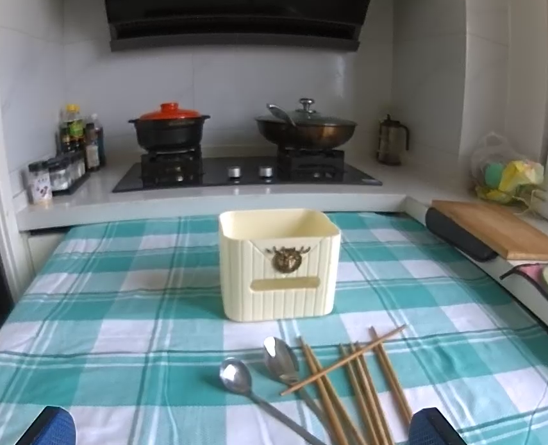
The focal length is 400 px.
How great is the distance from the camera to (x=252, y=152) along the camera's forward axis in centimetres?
151.8

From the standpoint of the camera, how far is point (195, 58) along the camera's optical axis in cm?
137.3

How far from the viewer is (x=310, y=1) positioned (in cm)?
122.2

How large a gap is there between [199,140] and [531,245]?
95.6 centimetres

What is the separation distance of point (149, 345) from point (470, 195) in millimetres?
1014

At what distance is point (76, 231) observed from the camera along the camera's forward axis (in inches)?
34.65

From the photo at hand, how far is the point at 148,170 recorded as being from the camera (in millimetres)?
1133

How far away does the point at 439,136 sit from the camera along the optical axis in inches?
48.62

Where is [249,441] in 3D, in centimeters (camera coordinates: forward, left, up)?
(34.1, 2.1, -21.0)

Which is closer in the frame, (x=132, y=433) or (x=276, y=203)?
(x=132, y=433)

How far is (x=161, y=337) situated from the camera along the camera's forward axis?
1.645 feet

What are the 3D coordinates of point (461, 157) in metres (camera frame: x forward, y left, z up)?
(1.137, -0.585, 0.224)

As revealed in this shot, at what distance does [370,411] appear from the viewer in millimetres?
381

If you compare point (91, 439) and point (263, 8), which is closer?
point (91, 439)

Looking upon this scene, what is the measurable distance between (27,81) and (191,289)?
840 mm

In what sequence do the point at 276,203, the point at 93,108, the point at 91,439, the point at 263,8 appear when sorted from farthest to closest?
1. the point at 93,108
2. the point at 263,8
3. the point at 276,203
4. the point at 91,439

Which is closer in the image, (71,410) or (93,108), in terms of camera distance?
(71,410)

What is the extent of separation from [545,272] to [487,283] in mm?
138

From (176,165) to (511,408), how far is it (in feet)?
3.429

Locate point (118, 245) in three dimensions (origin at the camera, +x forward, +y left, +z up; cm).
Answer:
(79.9, 32.9, -4.3)

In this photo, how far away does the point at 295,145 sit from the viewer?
118.0 cm

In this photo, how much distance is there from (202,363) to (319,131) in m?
0.843

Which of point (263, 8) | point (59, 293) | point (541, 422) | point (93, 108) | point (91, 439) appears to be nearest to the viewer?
point (91, 439)
